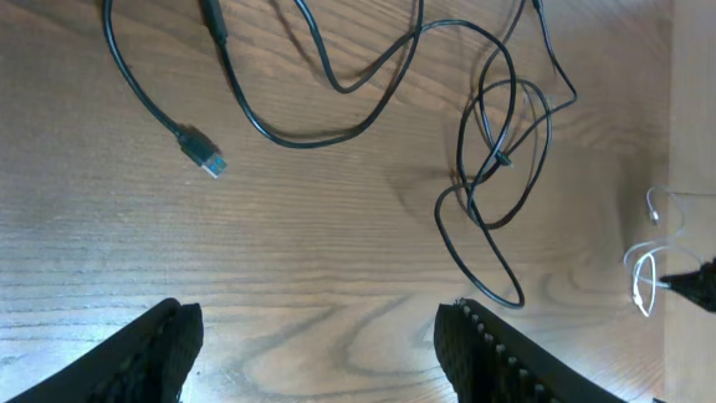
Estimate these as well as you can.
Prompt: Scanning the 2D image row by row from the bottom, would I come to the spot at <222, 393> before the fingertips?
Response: yes

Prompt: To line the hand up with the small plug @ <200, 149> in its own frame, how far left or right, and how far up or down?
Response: left: 7.8 cm and down: 2.6 cm

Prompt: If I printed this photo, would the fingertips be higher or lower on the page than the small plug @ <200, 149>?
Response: lower

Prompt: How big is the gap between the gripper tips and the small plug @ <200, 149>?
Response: around 19.2 cm

